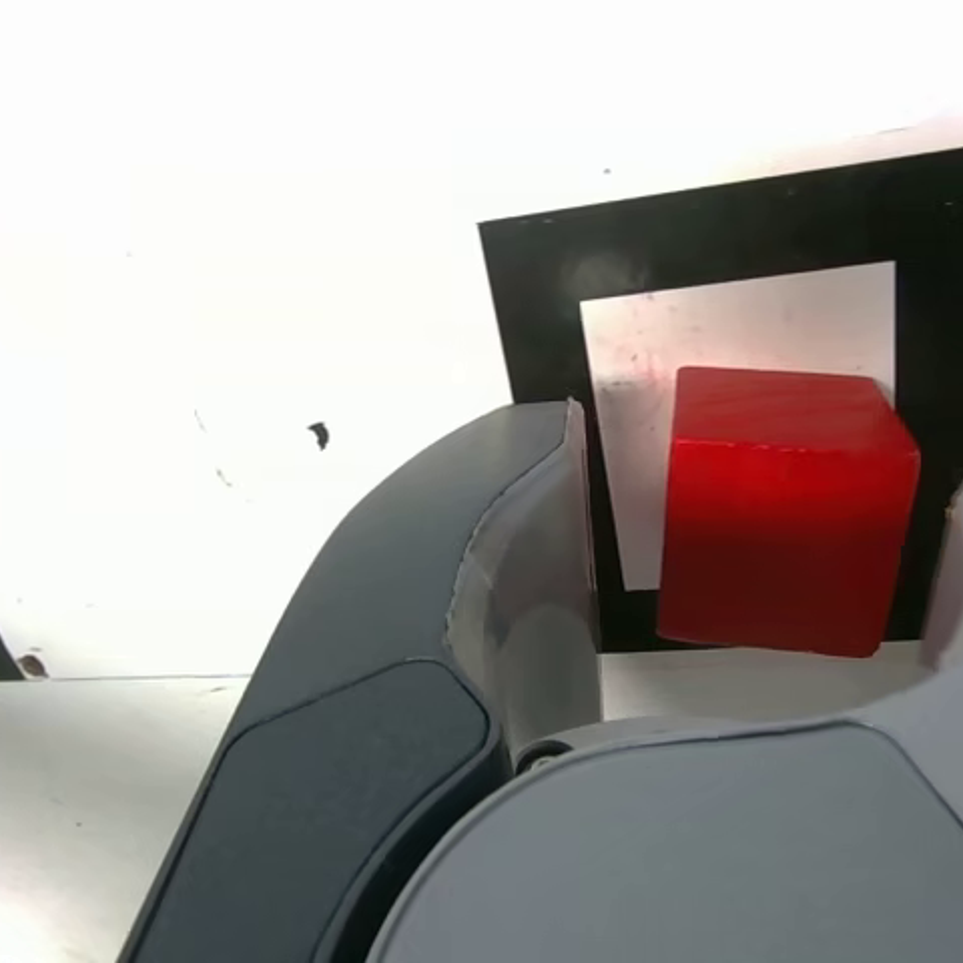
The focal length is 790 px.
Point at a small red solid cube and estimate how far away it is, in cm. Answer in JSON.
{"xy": [791, 466], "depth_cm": 12.6}
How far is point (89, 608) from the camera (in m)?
0.220
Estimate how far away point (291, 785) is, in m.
0.066
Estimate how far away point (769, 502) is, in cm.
12.9
